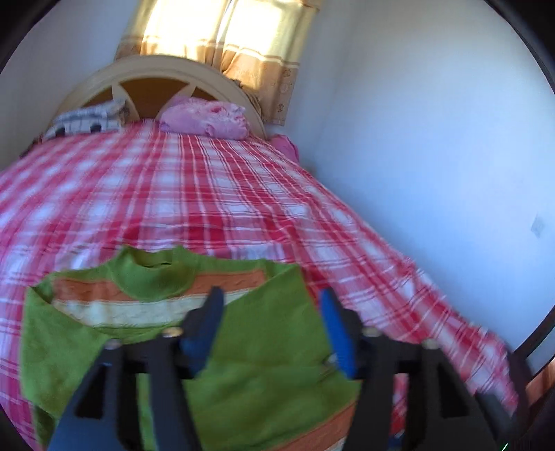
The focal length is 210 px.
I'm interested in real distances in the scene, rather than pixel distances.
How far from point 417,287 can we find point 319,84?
1.913 meters

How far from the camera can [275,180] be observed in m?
0.731

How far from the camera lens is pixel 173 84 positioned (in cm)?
109.7

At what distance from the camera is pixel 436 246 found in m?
1.001

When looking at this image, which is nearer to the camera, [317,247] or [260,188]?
[317,247]

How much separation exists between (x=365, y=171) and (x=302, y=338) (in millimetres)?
1570

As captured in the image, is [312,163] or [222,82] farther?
[312,163]

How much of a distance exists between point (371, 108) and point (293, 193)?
1.333 m

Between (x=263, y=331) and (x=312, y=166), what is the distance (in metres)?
2.043

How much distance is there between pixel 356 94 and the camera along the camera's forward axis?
4.755ft

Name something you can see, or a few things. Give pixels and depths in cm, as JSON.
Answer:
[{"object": "sweater", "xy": [243, 347], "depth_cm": 21.9}, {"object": "plaid bedspread", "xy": [208, 194], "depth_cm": 51.6}]

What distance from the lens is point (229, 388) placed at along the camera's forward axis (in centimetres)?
16.9

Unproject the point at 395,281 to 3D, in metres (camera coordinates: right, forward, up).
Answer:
(0.287, 0.425, -0.105)

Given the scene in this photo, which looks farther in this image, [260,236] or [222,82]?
[222,82]

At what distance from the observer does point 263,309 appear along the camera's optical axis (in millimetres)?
276

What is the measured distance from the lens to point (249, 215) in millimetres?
481

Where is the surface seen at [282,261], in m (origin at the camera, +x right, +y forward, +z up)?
(0.018, 0.384, -0.045)

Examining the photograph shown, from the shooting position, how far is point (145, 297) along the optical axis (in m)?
0.235
